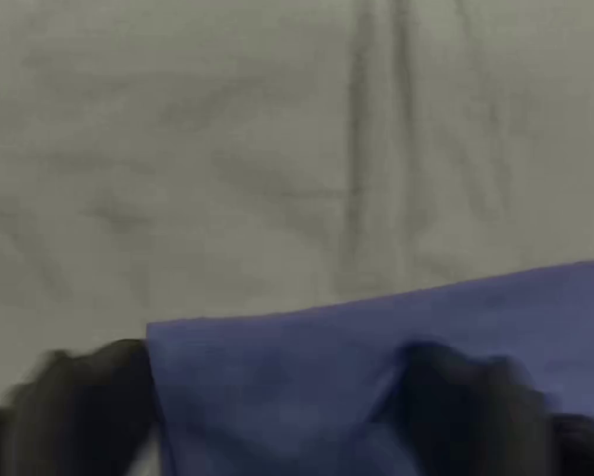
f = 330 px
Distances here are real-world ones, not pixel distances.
line length the spot at pixel (560, 178) to the spot at pixel (69, 148) ... 21.6 centimetres
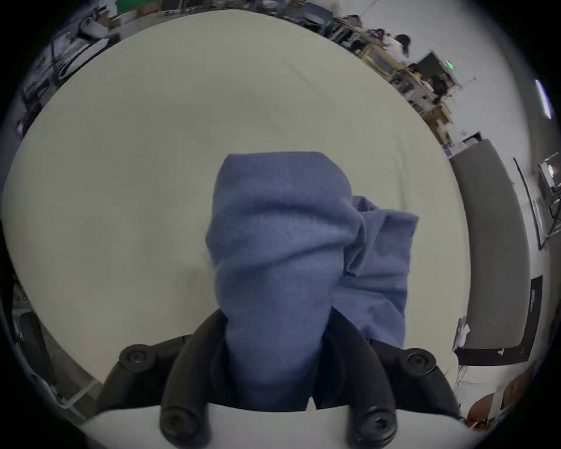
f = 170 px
line length the spot at pixel (412, 124) to the spot at pixel (401, 176) ... 48.8 centimetres
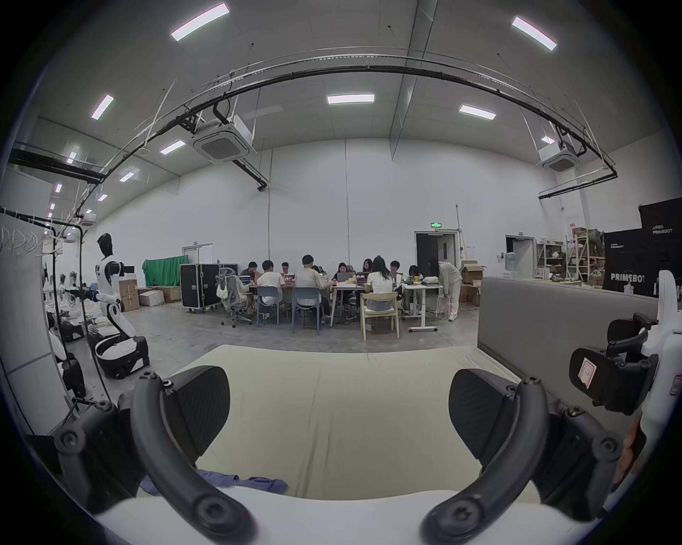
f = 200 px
line length the spot at pixel (271, 313) to the spot at pixel (335, 204) ... 375.8 centimetres
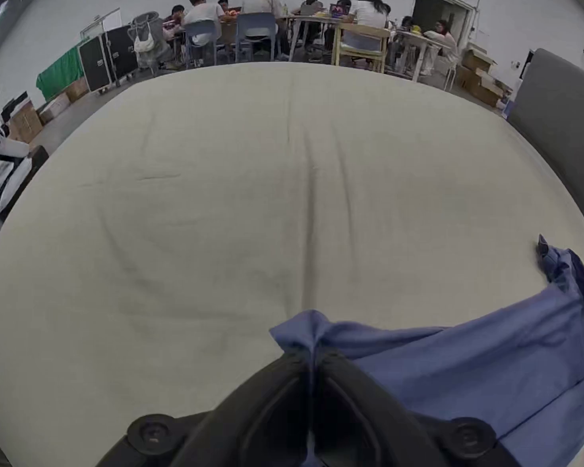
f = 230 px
line length the spot at pixel (221, 140) to the spot at pixel (190, 307) ... 29.6 centimetres
